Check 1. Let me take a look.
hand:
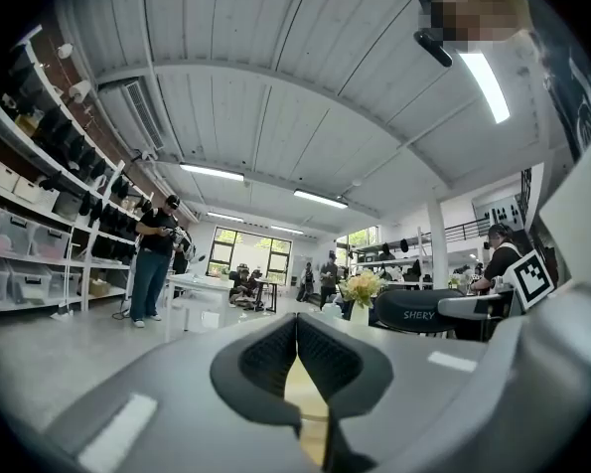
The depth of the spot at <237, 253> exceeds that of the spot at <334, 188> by 1.99 m.
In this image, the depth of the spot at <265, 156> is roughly 2.55 m.
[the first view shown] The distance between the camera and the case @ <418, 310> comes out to 0.15 m.
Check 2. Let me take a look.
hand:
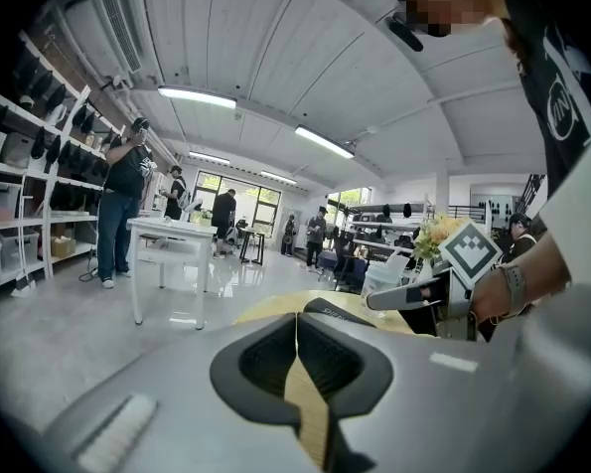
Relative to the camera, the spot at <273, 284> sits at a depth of 2.50 m.
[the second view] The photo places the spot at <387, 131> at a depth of 2.08 m.
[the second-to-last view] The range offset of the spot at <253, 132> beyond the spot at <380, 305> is 1.83 m.
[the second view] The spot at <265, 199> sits 5.43 m from the camera.
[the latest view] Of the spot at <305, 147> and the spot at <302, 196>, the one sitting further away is the spot at <302, 196>.
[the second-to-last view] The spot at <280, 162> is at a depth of 2.67 m.
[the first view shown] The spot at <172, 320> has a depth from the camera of 1.76 m.
